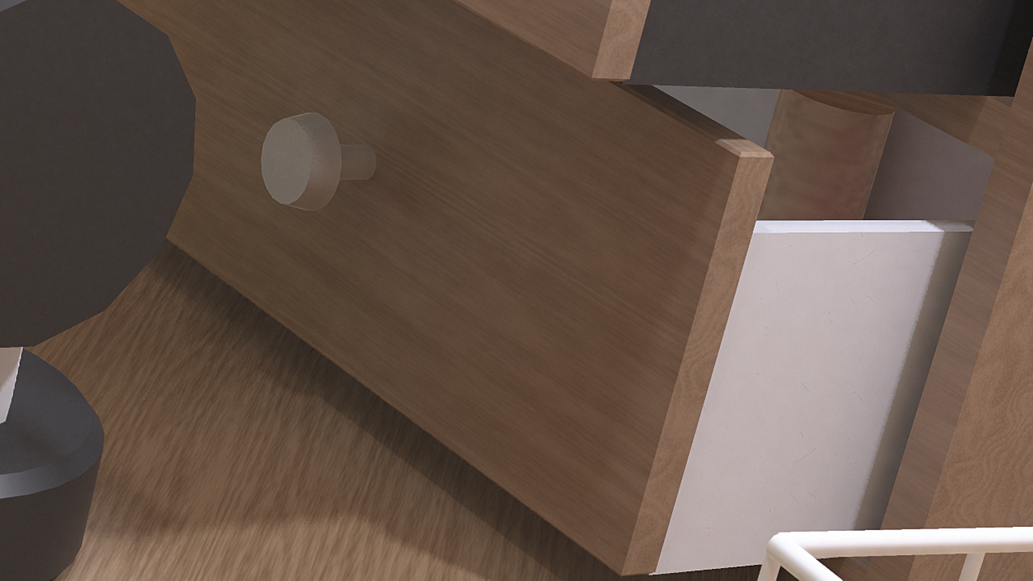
When you look at this picture and think about how far things are from the camera, which would you say is nearer, pixel <819, 231> or pixel <124, 0>?
pixel <819, 231>

Depth check: is pixel <865, 249> in front of pixel <190, 14> from the camera's point of view? Yes or no?
Yes

Range to pixel <368, 91> in centimetres? Number only.
94

How far into the scene is pixel <77, 358>, counting from the camera in centimetres? Number only.
95

Pixel <347, 243> — depth in centimetres? Number only.
94

How far does pixel <865, 249> sit from pixel <368, 91> in centimetres? Number only.
16

